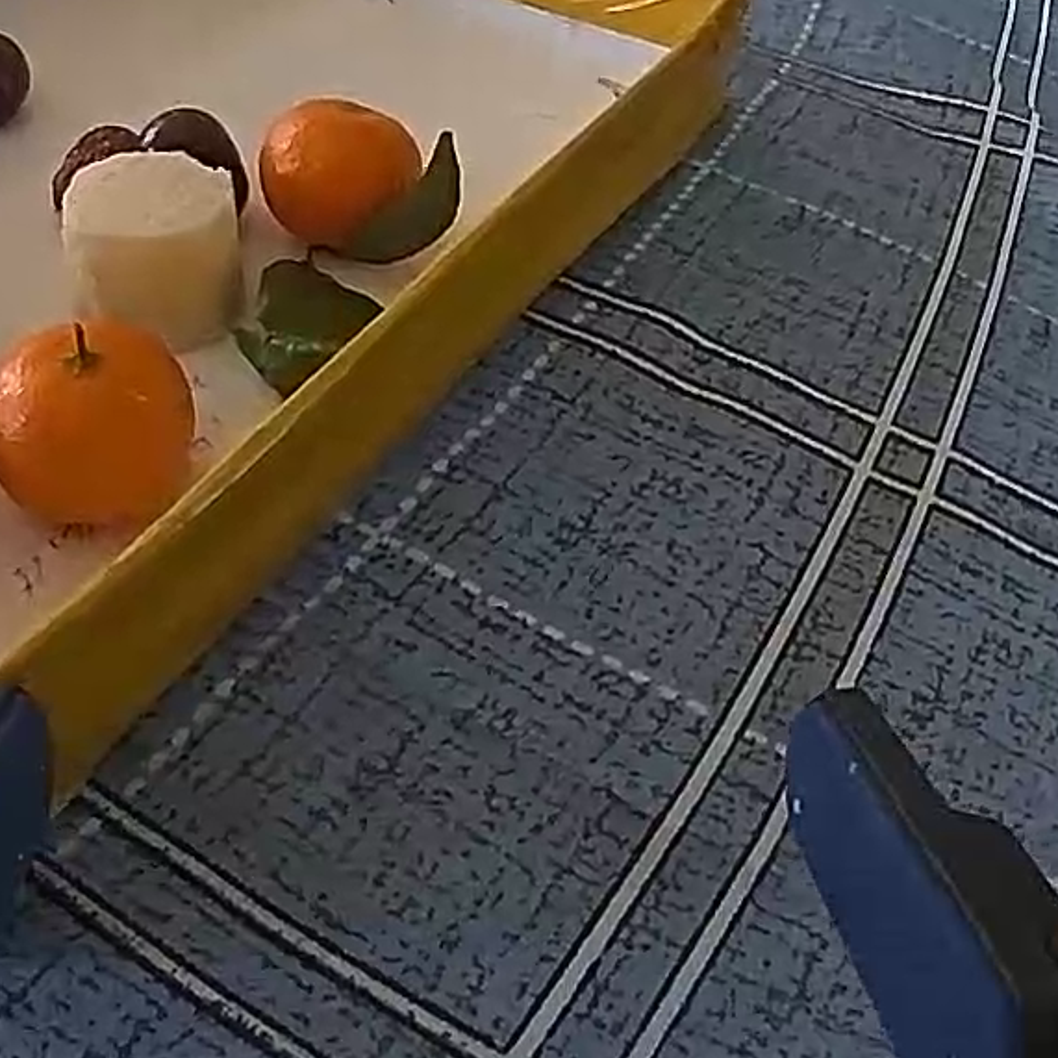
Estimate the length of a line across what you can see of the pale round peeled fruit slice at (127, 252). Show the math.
Actual size: about 3.5 cm
Endpoints: (66, 257), (239, 244)
Apparent size = sqrt((239 - 66)^2 + (257 - 244)^2) = 173 px
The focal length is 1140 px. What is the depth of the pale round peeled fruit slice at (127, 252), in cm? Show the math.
Distance = focal length * actual size / apparent size = 1140 * 3.5 / 173 = 23.1 cm
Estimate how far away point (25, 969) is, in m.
0.140
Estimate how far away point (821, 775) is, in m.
0.100
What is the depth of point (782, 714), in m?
0.181
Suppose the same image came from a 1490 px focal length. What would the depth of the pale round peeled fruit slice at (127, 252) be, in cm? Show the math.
Distance = focal length * actual size / apparent size = 1490 * 3.5 / 173 = 30.1 cm
